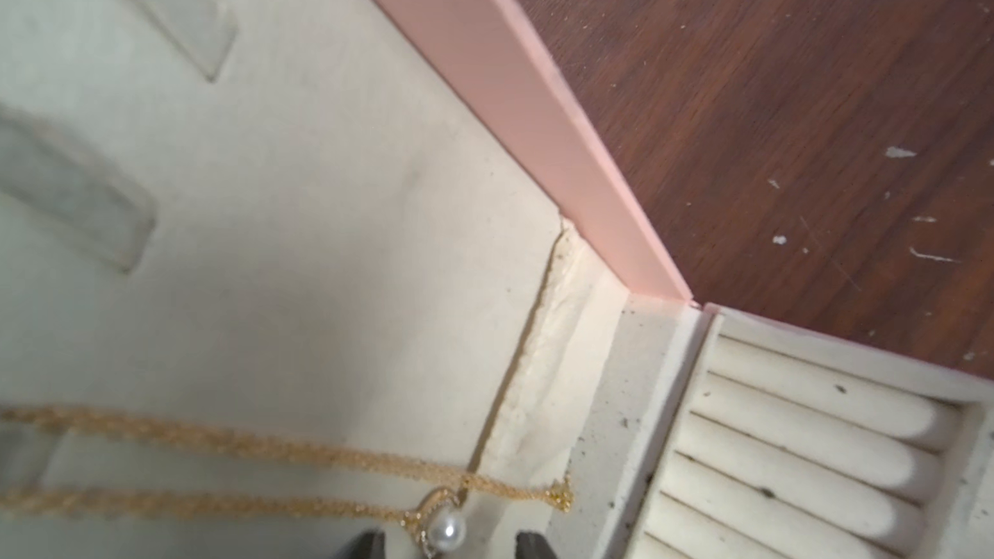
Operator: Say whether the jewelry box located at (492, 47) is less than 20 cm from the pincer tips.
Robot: yep
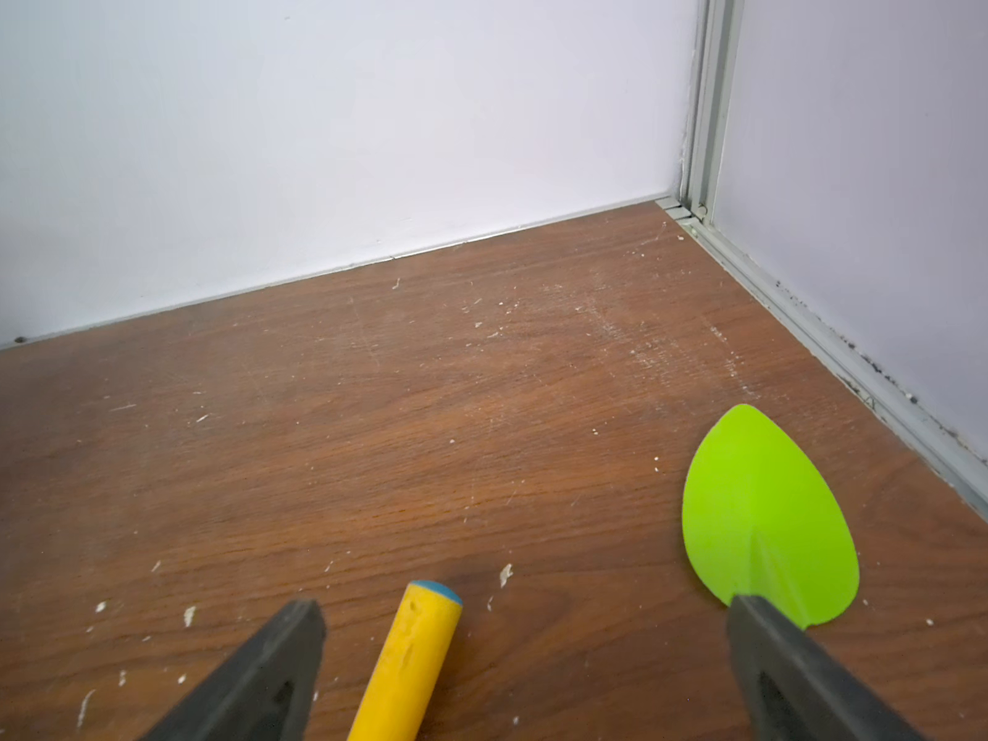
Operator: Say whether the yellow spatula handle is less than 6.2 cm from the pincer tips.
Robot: nope
